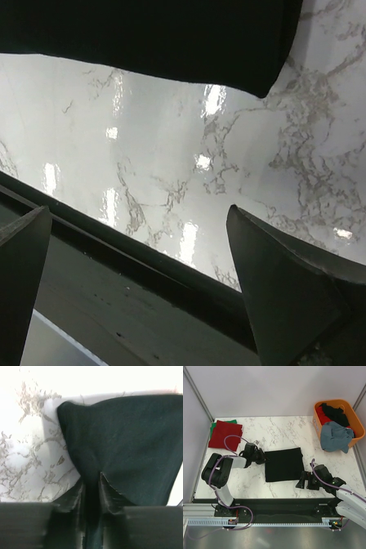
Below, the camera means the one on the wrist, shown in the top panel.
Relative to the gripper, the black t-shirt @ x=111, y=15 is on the left.
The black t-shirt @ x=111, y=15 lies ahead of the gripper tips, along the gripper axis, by 8 cm.
